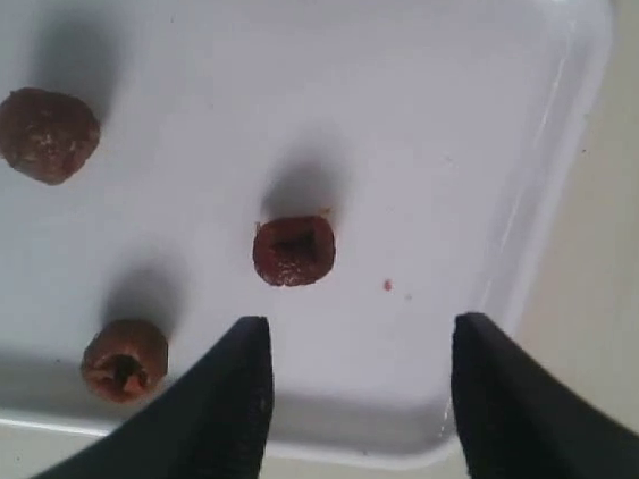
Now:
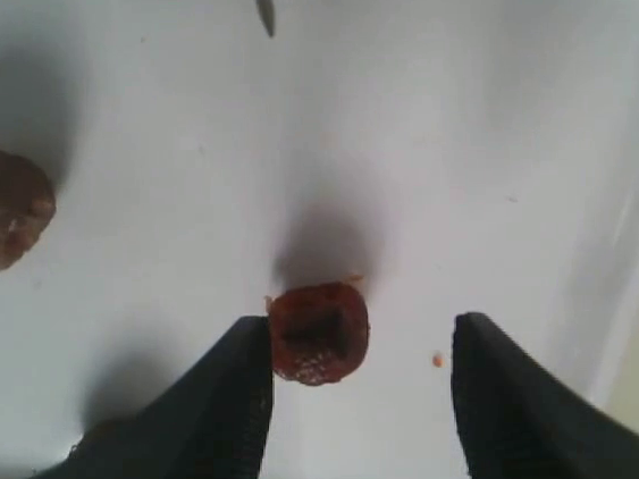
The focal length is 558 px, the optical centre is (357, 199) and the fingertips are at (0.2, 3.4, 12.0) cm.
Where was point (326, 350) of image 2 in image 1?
[302, 256]
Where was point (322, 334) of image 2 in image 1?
[300, 244]
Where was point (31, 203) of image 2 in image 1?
[88, 132]
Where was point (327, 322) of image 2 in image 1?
[303, 238]
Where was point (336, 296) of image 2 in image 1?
[311, 220]
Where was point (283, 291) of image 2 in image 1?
[269, 219]
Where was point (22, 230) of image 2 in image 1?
[77, 152]
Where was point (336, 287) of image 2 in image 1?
[310, 218]
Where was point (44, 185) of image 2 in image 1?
[96, 120]
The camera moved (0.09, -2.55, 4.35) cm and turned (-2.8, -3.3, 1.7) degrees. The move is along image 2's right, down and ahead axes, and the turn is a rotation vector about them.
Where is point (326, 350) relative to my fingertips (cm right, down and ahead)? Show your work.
Match in image 1: (302, 256)
Lens distortion: small
Corrected for the turn = (302, 256) rotated by (2.8, 3.3, -1.7) degrees = (336, 230)
Parallax in y = 230 - 350 = -120 px
Pixels from centre = 230 - 199 = 31 px
Depth = (focal length * move down - pixels from centre * move ahead) / parallax = (558 * (-2.55) - 31 * 4.35) / (-120) = (-1422.9 - 134.85) / (-120) = -1557.75 / (-120) = 13.0 cm
Right of the camera = (x - centre x) * depth / focal length = (326 - 357) * 13.0 / 558 = -0.7 cm
Down from the camera = (y - centre y) * depth / focal length = (350 - 199) * 13.0 / 558 = 3.5 cm
Offset = (right, down, depth) - fingertips = (-0.7, 3.5, 13.0) - (0.2, 3.4, 12.0) = (-0.9, 0.1, 1.0) cm
Between the fingers? maybe
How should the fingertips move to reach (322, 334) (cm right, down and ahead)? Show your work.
Match in image 1: (300, 244)
Lens distortion: small
Corrected for the turn = (300, 244) rotated by (2.8, 3.3, -1.7) degrees = (333, 218)
Parallax in y = 218 - 334 = -116 px
Pixels from centre = 218 - 199 = 19 px
Depth = (focal length * move down - pixels from centre * move ahead) / parallax = (558 * (-2.55) - 19 * 4.35) / (-116) = (-1422.9 - 82.65) / (-116) = -1505.55 / (-116) = 13.0 cm
Right of the camera = (x - centre x) * depth / focal length = (322 - 357) * 13.0 / 558 = -0.8 cm
Down from the camera = (y - centre y) * depth / focal length = (334 - 199) * 13.0 / 558 = 3.1 cm
Offset = (right, down, depth) - fingertips = (-0.8, 3.1, 13.0) - (0.2, 3.4, 12.0) = (-1.0, -0.3, 1.0) cm
Between the fingers? maybe
